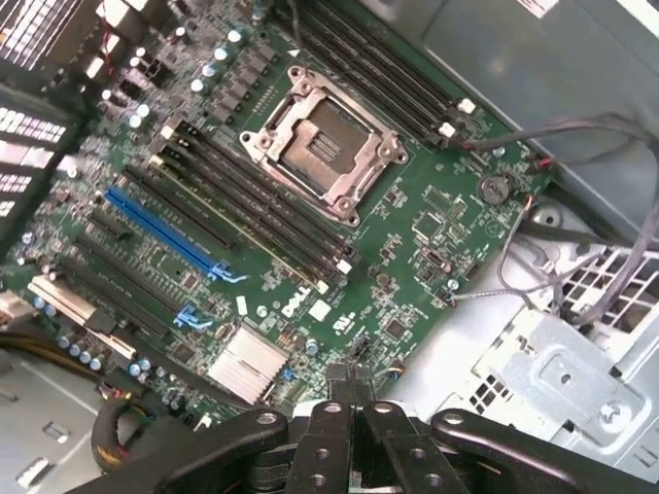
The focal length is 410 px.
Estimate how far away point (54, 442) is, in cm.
23.7
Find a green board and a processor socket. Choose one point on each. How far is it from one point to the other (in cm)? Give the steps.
Green board: pixel (424, 206), depth ≈ 29.2 cm
Processor socket: pixel (321, 144), depth ≈ 28.4 cm
Difference in the image plane ≈ 8.5 cm
Depth difference = 29.2 - 28.4 = 0.8 cm
Straight-line distance = √(difference in the image plane² + depth difference²) = √(8.5² + 0.8²) = 8.5 cm
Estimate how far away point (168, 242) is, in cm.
28.2
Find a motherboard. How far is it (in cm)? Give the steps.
Location: (264, 216)
Opposite edges: (140, 383), (394, 35)
Apparent size = √((394 - 140)² + (383 - 35)²) = 431 px
True size ≈ 30.4 cm
Depth = focal length · true size / apparent size = 410 · 30.4 / 431 = 28.9 cm
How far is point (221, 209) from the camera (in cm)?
28.6
